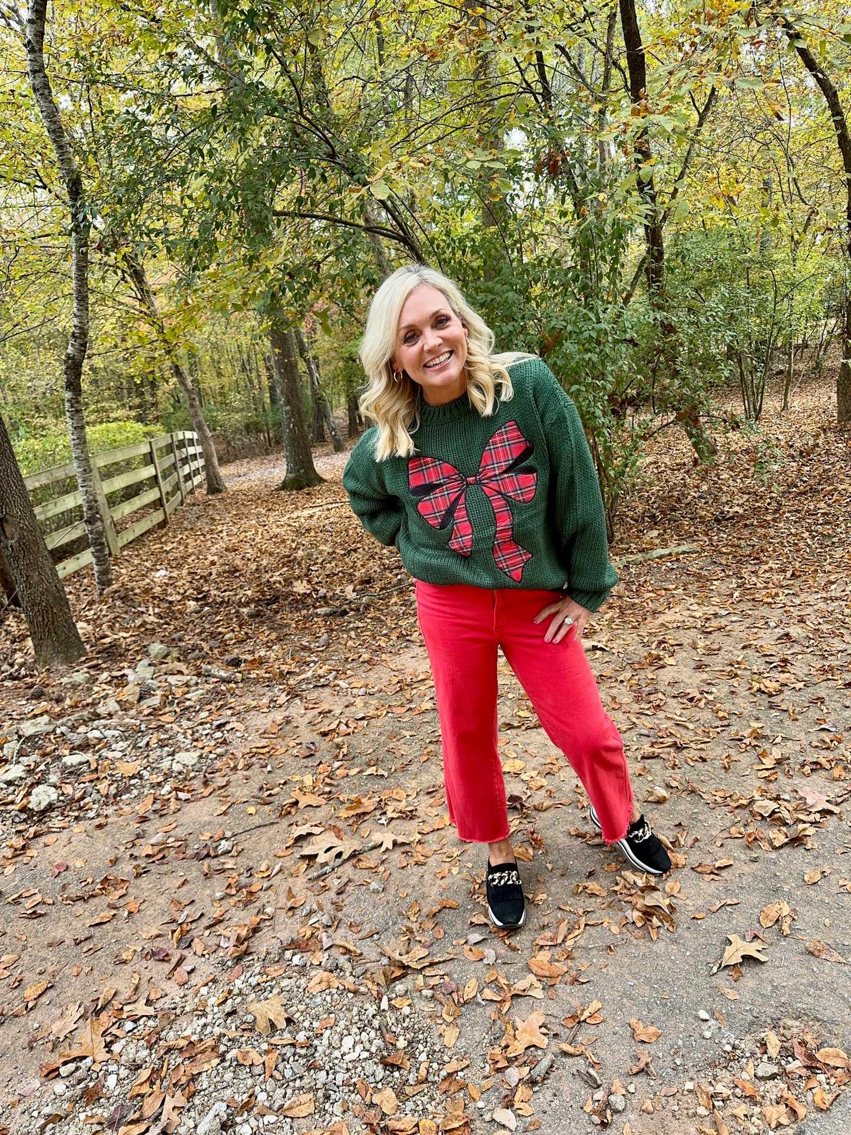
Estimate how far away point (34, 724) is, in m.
4.14
